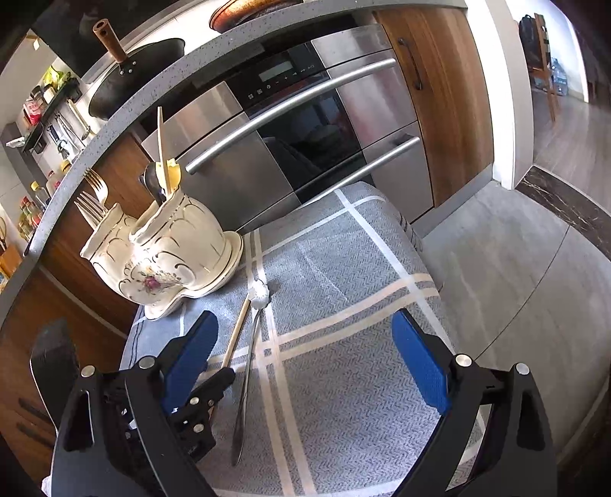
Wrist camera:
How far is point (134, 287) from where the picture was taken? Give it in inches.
8.6
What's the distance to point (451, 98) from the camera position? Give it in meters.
0.488
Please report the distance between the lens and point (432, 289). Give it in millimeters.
155
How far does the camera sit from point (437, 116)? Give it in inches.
20.0
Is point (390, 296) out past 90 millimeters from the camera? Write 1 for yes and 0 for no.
1
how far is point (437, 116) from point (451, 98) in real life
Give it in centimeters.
9.7
